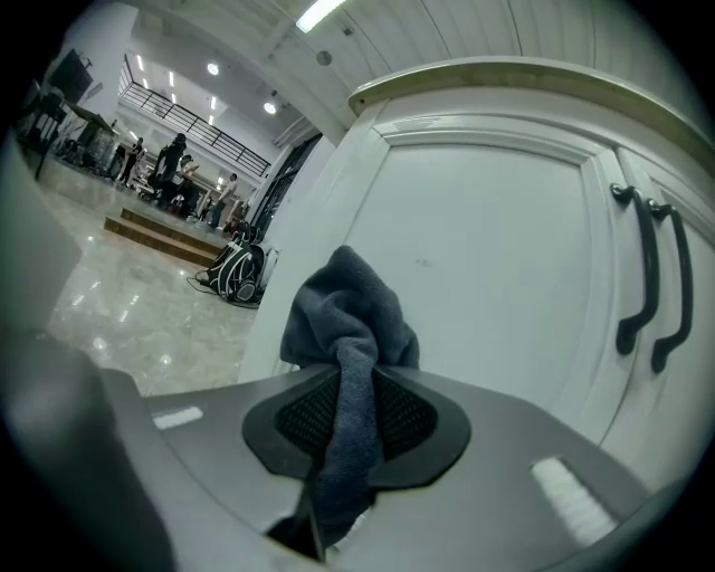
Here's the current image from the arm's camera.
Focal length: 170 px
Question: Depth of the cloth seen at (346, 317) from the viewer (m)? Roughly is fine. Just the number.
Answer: 0.11

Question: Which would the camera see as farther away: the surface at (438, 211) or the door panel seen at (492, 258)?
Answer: surface at (438, 211)

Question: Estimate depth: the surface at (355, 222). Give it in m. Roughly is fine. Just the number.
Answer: 0.15

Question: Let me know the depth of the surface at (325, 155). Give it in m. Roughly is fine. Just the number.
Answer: 2.63

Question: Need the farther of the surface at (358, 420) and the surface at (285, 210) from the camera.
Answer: surface at (285, 210)

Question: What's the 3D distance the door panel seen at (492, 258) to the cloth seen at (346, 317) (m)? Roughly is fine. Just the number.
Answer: 0.10

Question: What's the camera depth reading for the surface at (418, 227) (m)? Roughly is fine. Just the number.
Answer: 0.12

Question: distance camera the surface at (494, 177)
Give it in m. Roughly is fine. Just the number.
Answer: 0.09

